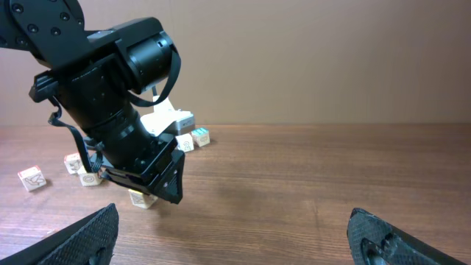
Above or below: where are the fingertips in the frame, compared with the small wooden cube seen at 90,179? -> Below.
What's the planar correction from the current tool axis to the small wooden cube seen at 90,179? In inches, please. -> Left: 10.1 inches, down: 7.2 inches.
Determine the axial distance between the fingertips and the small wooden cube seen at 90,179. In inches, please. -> 10.9 inches.
